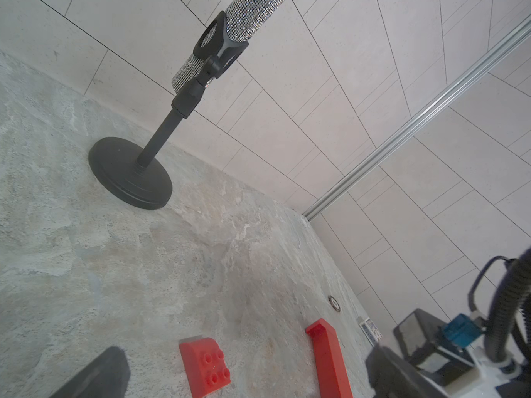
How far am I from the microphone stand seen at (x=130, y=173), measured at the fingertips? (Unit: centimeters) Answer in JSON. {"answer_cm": 27.9}
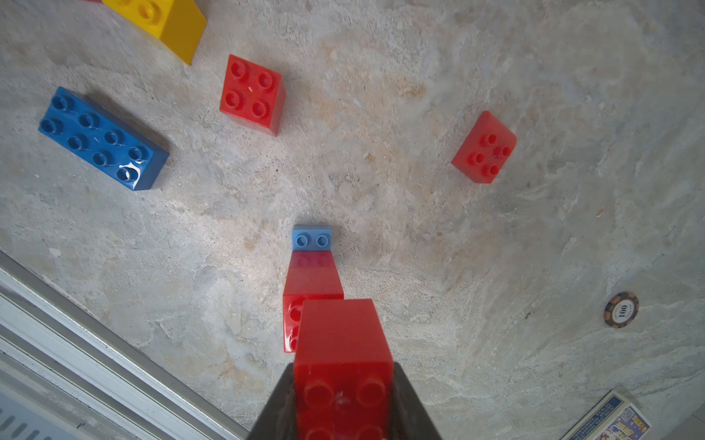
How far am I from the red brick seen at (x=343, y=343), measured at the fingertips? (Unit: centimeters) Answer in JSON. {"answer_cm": 1.8}
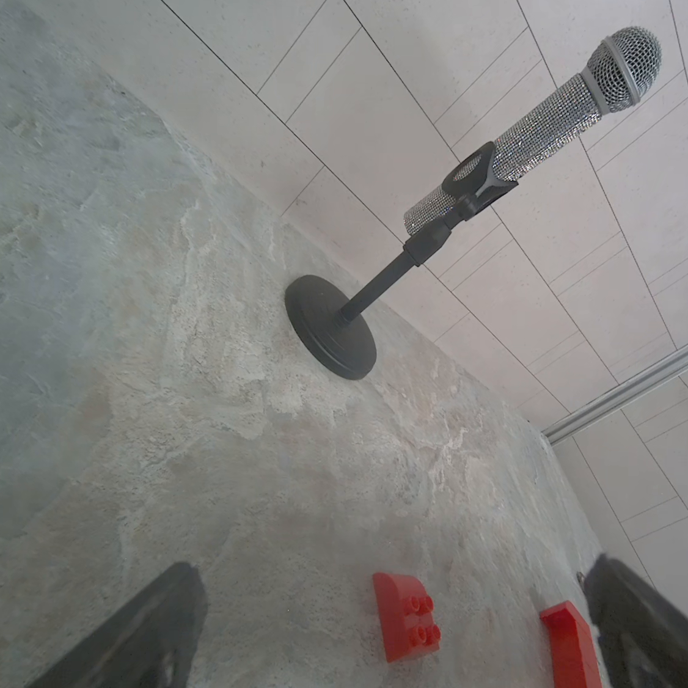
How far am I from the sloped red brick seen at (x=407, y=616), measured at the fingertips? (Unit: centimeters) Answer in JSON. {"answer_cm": 18.2}
